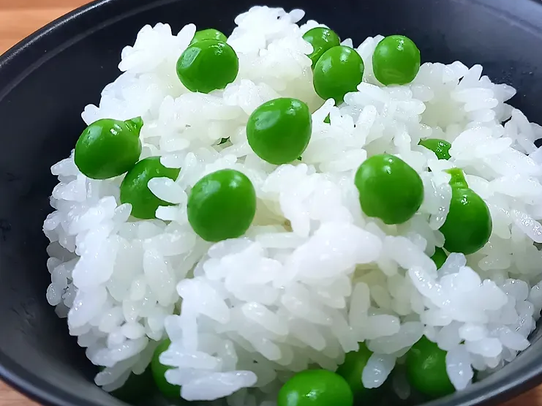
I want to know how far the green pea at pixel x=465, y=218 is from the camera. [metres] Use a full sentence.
The estimated depth of the green pea at pixel x=465, y=218 from the camera is 0.162 metres.
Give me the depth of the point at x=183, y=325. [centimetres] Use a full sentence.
The point at x=183, y=325 is at a depth of 15.5 centimetres.
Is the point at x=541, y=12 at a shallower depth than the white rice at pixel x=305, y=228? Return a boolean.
False
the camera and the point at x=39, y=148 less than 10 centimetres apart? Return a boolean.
False
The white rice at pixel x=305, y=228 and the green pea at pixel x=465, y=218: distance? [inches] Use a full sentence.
The white rice at pixel x=305, y=228 and the green pea at pixel x=465, y=218 are 0.9 inches apart.
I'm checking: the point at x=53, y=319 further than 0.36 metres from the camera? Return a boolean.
False
